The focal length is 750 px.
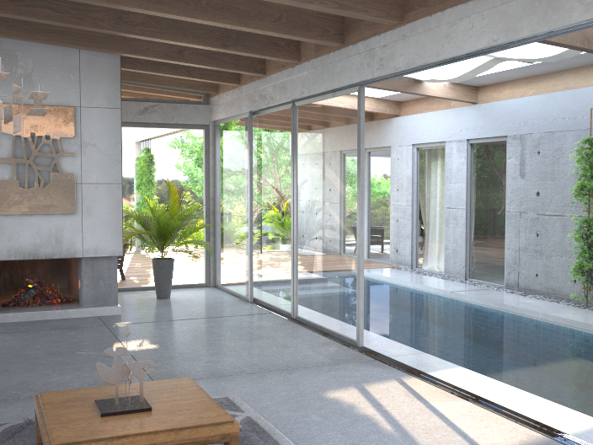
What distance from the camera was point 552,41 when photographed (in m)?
8.11

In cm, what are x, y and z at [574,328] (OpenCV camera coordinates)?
(344, 131, 912)

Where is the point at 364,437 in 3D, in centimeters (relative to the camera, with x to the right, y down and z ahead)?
(46, 146, 504)

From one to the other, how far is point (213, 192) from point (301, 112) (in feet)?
12.1

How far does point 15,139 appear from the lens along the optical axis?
30.4 feet

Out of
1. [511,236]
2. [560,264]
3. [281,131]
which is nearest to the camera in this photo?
[281,131]

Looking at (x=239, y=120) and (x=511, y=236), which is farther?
(x=511, y=236)

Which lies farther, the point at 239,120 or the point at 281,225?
the point at 239,120

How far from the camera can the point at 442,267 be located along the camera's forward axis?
545 inches

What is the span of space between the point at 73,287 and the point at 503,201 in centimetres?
683

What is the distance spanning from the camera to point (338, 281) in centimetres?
828

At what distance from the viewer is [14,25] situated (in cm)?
866

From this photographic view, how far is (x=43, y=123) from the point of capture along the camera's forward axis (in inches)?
369

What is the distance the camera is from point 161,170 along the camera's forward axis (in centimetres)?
1214

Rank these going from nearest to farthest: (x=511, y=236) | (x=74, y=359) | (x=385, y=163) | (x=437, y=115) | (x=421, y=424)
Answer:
(x=421, y=424)
(x=74, y=359)
(x=511, y=236)
(x=437, y=115)
(x=385, y=163)

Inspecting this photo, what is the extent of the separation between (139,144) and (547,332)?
22.4 ft

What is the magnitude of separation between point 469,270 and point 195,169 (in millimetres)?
5056

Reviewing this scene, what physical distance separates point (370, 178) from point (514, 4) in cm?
1125

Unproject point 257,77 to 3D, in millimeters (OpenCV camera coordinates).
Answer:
(-527, -1964, 10134)

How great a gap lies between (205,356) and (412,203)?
26.6 ft

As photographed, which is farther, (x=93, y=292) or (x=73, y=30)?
(x=93, y=292)

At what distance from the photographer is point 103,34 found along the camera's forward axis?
355 inches

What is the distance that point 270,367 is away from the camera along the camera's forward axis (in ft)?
23.0
